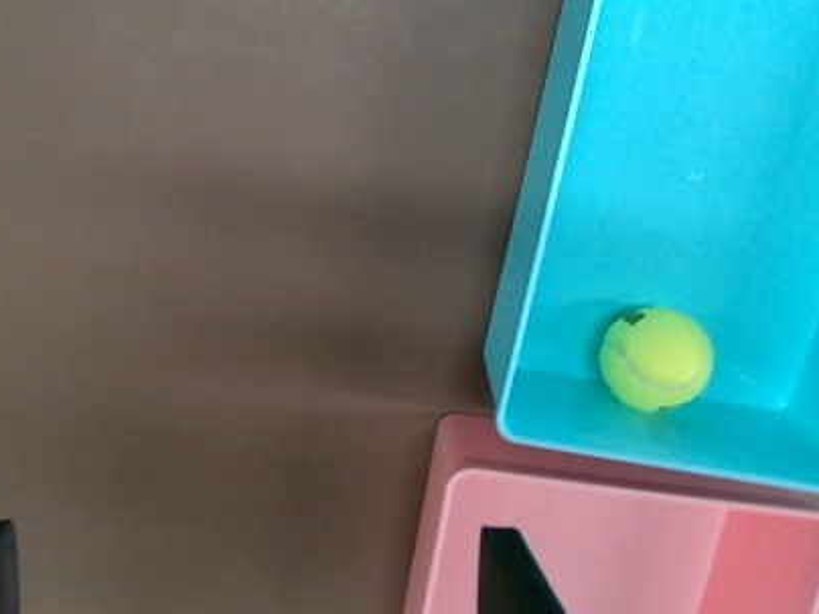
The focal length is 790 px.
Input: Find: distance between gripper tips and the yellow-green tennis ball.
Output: 15.5 in
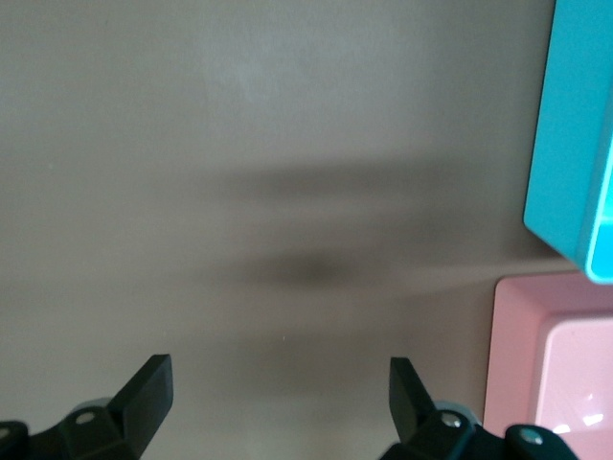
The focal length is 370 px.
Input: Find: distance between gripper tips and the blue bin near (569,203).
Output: 9.9 in
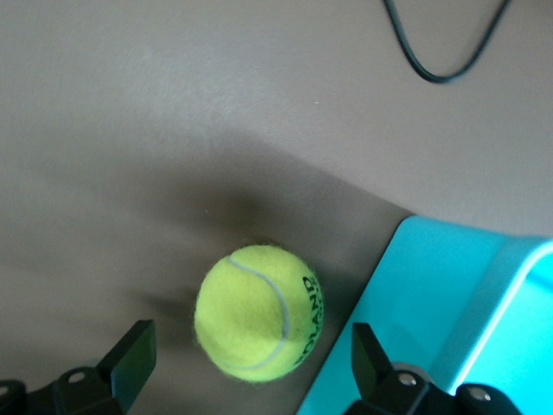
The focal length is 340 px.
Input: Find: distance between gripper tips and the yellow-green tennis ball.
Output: 0.8 in
